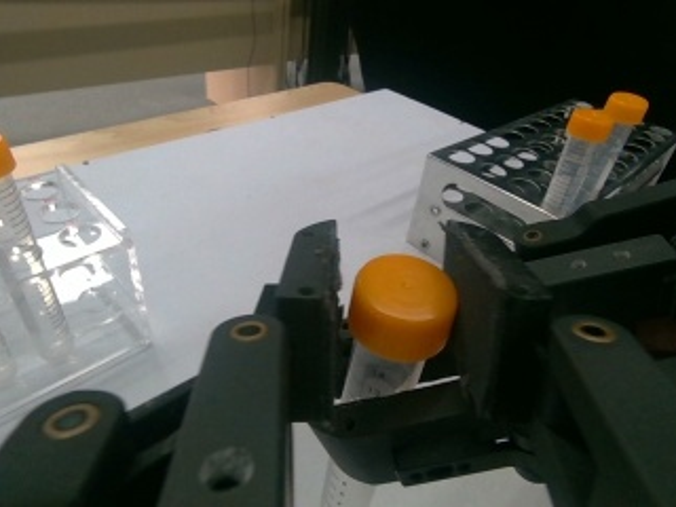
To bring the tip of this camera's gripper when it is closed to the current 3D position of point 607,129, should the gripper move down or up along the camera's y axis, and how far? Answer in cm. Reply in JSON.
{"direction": "up", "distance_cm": 6.6}

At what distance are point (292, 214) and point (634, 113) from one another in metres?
0.235

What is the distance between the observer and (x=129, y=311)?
22.9 centimetres

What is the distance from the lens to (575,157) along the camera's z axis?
246 millimetres

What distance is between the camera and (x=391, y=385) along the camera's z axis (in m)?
0.101

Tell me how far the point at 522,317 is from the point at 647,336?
0.065 m

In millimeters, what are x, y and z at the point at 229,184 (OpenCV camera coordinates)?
(-91, -58, 387)

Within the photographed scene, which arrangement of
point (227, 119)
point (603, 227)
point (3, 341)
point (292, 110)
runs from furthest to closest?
point (292, 110), point (227, 119), point (3, 341), point (603, 227)

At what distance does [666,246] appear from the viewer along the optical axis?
0.357 feet

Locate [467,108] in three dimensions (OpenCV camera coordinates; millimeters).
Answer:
(345, -384, 1211)

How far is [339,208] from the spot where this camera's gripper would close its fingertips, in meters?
0.270

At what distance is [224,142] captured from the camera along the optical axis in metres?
0.448

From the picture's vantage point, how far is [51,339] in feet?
0.683

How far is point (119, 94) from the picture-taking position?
7.155ft

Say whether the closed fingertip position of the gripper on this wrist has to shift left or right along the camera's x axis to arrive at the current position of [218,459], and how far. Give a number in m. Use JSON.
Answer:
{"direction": "left", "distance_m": 0.024}

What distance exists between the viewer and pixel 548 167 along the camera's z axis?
0.308 m

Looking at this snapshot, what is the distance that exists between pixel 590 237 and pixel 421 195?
20.4 cm

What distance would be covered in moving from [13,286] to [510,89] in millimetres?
1130

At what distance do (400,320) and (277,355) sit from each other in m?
0.033

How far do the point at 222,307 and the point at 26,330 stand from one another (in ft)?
0.335

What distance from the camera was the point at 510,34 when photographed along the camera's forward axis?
3.400 feet

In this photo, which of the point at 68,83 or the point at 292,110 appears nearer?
the point at 292,110

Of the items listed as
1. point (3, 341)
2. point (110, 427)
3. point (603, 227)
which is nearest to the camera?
point (110, 427)

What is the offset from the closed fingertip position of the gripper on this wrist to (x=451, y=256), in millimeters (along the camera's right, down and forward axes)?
(14, -1, -10)

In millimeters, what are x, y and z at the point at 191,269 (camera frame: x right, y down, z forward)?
(-96, 10, 300)

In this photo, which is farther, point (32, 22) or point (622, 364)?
point (32, 22)

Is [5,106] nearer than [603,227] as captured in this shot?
No
